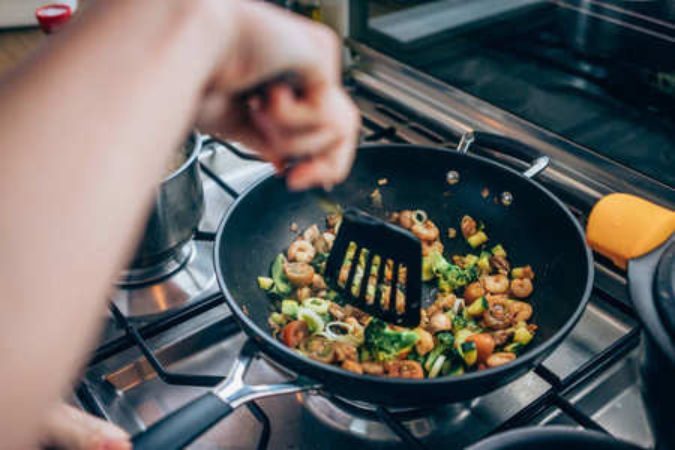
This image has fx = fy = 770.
Q: Tell me the actual length of the stove burner at (378, 428).
A: 124 millimetres
Q: If I drew a straight line from the stainless steel pot at (174, 210) to the broccoli floret at (387, 341), how long would it be?
A: 216 millimetres
Q: Say how far the stove burner at (378, 428) is from the pan rim at (402, 381).
A: 100 millimetres
Q: In the real world, how long is the pan rim at (402, 381)?
A: 259 millimetres
Q: I'd like to know which is nearer the camera: the pan rim at (402, 381) or the stainless steel pot.
A: the pan rim
